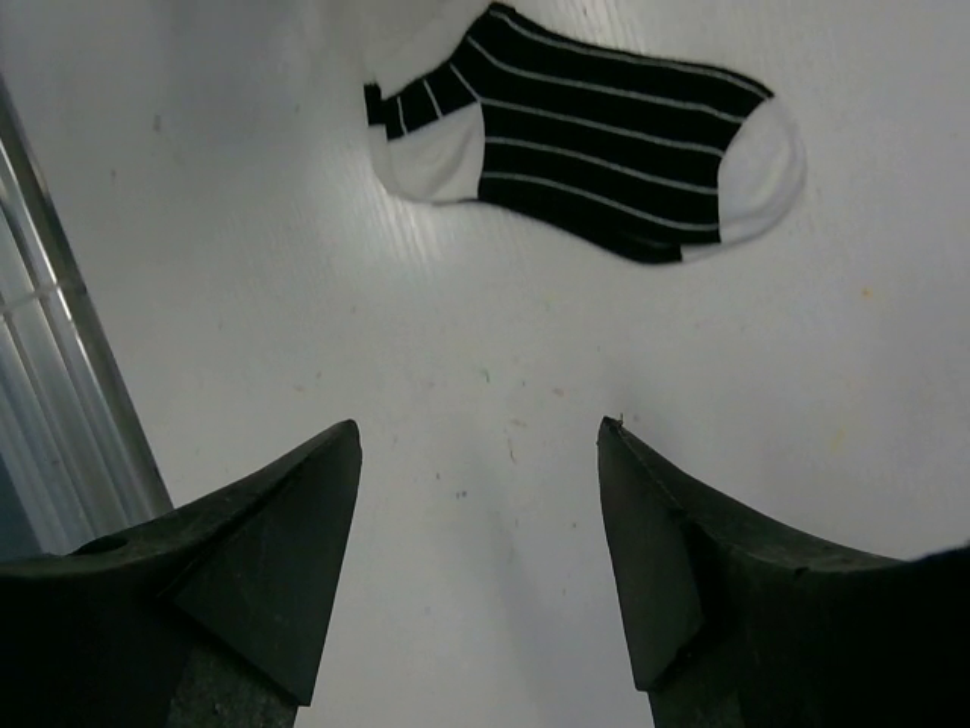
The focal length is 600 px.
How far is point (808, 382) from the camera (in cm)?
28.4
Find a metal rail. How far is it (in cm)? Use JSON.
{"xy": [46, 411], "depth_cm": 36.6}
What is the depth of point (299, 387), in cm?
33.4
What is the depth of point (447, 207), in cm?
30.2
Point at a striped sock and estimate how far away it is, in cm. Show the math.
Pixel: (591, 128)
Endpoints: (394, 85), (796, 195)
Span in the image = sqrt((796 - 394)**2 + (195 - 85)**2) = 417 px
Real span ~ 19.5 cm
Distance from the camera = focal length * real span / span in the image = 600 * 19.5 / 417 = 28.1 cm
